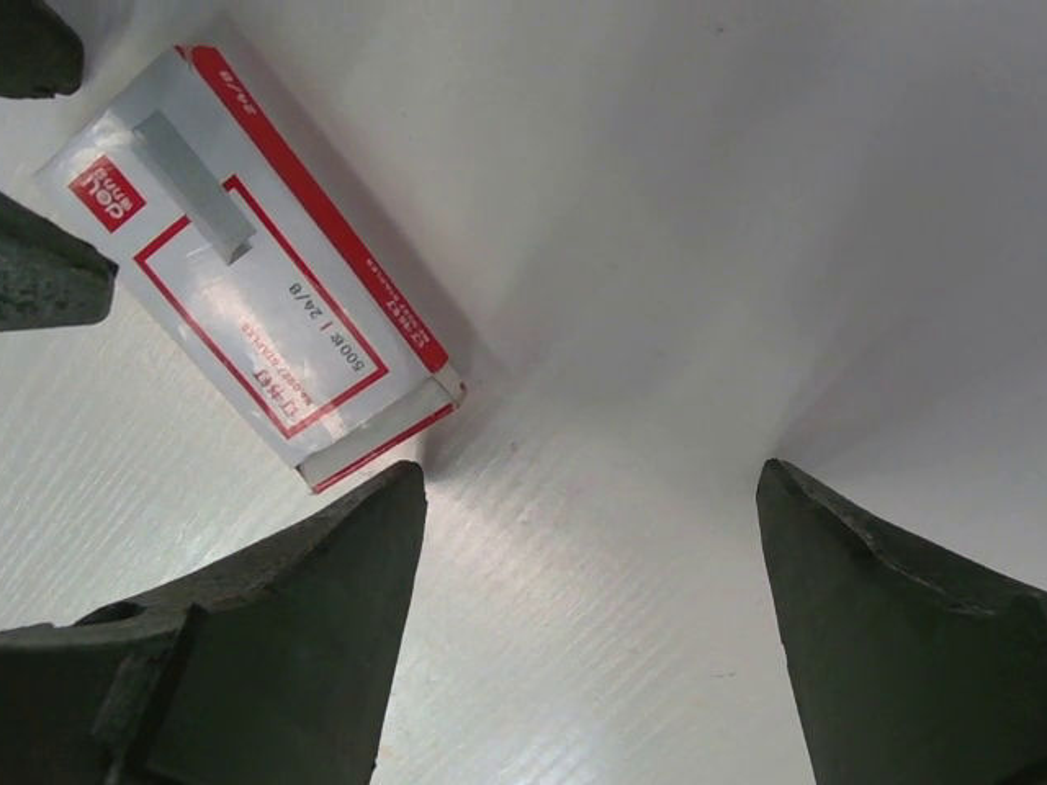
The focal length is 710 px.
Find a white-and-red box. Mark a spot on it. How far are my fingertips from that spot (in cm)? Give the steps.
Where the fingertips would meet: pixel (589, 474), depth ~ 14.9 cm
White-and-red box: pixel (185, 187), depth ~ 12.1 cm
Ahead = object depth - fingertip depth = 12.1 - 14.9 = -2.8 cm
Right of the fingertips ~ -7.0 cm
Down from the fingertips ~ -5.3 cm
Straight-line distance = sqrt(ahead**2 + right**2 + down**2) = sqrt((-2.8)**2 + (-7.0)**2 + (-5.3)**2) = 9.2 cm
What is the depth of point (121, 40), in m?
0.12
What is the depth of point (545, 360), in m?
0.14
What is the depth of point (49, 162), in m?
0.12
